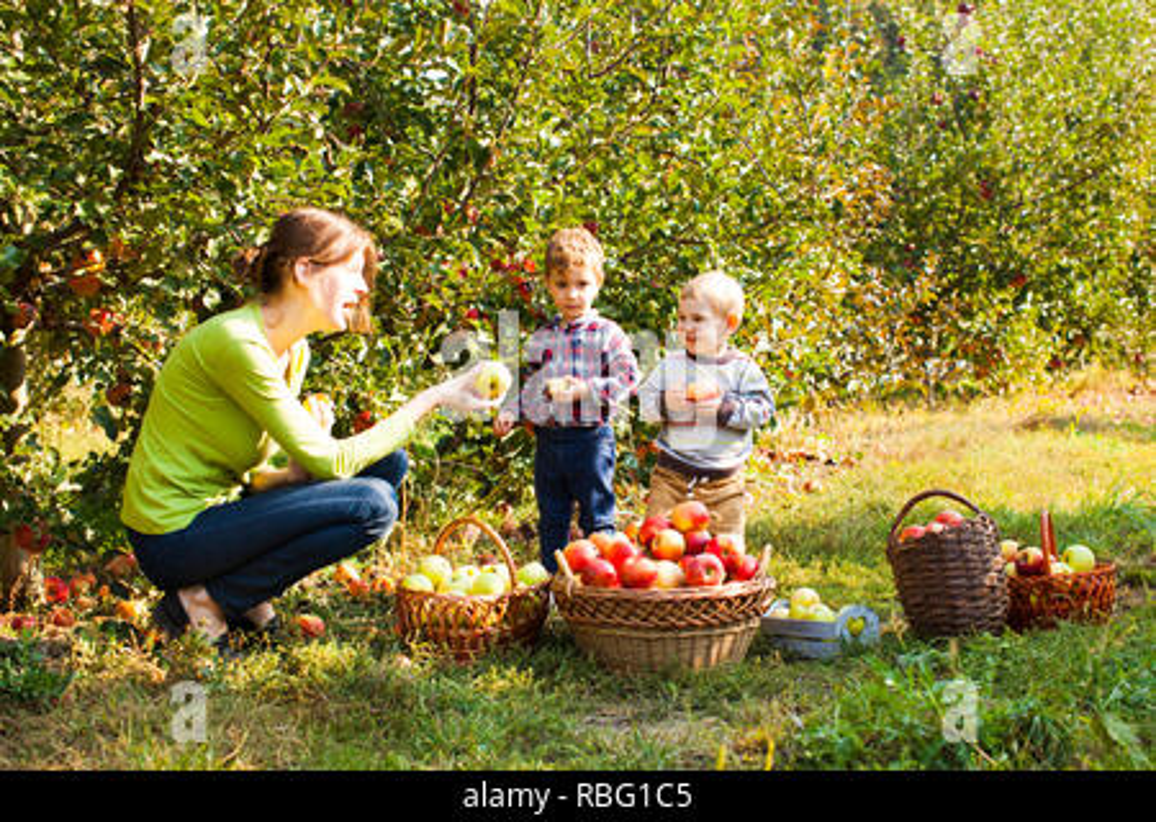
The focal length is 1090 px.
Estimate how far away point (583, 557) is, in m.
3.377
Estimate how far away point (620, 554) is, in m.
3.330
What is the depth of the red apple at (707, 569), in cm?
322.3
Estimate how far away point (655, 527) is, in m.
3.506
